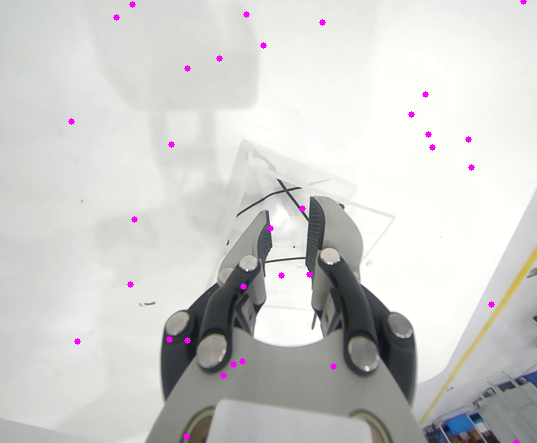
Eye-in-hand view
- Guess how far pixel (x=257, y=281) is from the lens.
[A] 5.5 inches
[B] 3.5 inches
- [B]
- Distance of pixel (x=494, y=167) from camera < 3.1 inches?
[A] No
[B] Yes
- [A]
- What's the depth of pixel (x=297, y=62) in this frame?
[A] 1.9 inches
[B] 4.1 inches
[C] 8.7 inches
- [B]
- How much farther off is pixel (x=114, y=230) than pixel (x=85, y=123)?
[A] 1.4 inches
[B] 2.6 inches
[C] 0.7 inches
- [A]
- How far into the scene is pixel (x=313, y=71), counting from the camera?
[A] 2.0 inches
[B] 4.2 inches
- [B]
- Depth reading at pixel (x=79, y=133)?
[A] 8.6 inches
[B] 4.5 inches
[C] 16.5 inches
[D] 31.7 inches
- [B]
